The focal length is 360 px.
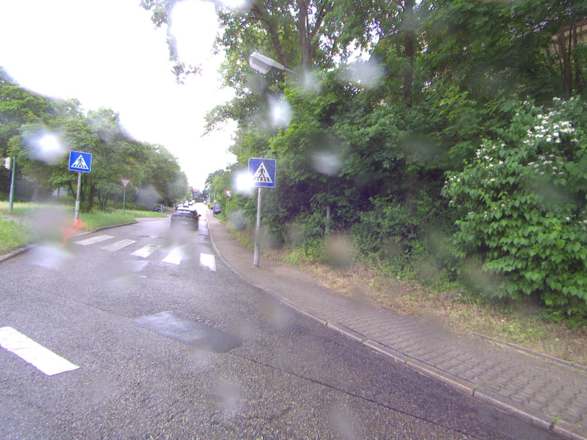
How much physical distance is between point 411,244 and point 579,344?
12.6 ft

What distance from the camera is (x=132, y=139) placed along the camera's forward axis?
799 inches

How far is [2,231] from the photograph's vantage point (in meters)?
9.06

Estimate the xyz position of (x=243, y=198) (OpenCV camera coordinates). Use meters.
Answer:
(-2.57, -1.08, 18.83)

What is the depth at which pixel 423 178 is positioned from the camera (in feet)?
35.8

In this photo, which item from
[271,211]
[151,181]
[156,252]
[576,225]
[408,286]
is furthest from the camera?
[151,181]

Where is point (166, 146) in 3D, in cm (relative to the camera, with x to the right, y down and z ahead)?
(-2488, -1371, 7148)

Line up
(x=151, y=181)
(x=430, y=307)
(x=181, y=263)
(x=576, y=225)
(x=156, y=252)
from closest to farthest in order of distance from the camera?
(x=576, y=225) → (x=430, y=307) → (x=181, y=263) → (x=156, y=252) → (x=151, y=181)

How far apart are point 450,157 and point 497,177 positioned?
1472mm

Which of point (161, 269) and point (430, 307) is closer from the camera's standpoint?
point (430, 307)

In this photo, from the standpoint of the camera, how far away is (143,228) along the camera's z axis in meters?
21.6

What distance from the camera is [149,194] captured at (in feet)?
254

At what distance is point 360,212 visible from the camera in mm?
10598

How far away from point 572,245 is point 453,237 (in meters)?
3.00

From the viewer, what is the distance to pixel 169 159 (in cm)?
6635

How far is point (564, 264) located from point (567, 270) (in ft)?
0.58

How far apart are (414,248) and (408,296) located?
66.4 inches

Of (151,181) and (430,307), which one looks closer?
(430,307)

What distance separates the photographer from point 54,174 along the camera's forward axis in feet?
59.3

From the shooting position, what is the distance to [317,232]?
11.2m

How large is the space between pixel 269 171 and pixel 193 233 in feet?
43.2

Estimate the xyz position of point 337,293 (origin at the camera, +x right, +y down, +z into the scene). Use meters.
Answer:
(0.97, 1.57, 7.97)

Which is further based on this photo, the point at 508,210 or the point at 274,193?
the point at 274,193
